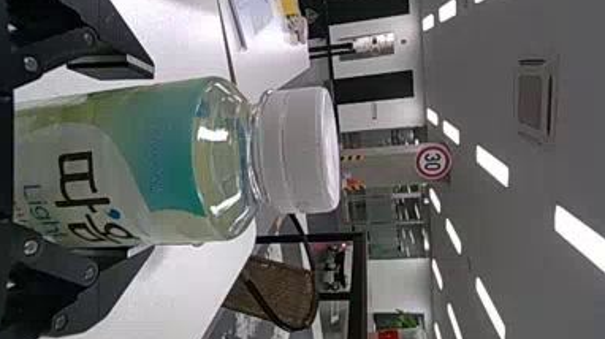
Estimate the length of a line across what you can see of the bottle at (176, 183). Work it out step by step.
Real size ~ 6.3 cm
Endpoints: (171, 83), (179, 243)
Size in pixels = sqrt((179 - 171)**2 + (243 - 83)**2) = 160 px
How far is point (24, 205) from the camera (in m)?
0.135
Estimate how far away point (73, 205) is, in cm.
13.1
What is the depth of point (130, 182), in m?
0.124
